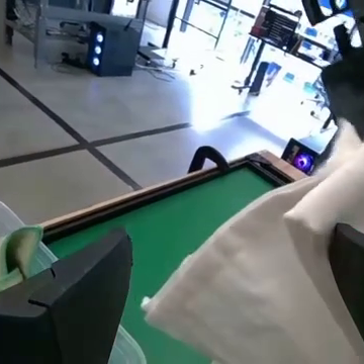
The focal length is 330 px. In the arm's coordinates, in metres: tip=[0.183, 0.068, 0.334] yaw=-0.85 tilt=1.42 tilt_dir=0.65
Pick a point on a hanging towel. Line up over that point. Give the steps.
Hanging towel: pixel (279, 252)
Where the gripper would land: (208, 280)
Offset right in the image ≈ 0.020 m
Offset up in the image ≈ 0.005 m
Image right, in the arm's axes = (cos(yaw), sin(yaw)) = (cos(-0.85), sin(-0.85)) = (0.660, -0.751)
Image up, in the arm's axes = (-sin(yaw), cos(yaw)) = (0.751, 0.660)
Move = offset right × image right + offset up × image up = 0.020 × (0.660, -0.751) + 0.005 × (0.751, 0.660) = (0.017, -0.012) m
Target = tip + move = (0.183, 0.068) + (0.017, -0.012) = (0.200, 0.056) m
Distance to move = √(0.017² + (-0.012)²) = 0.021 m
Lined up already (within 0.02 m)? 0.021 ≥ 0.02, so no
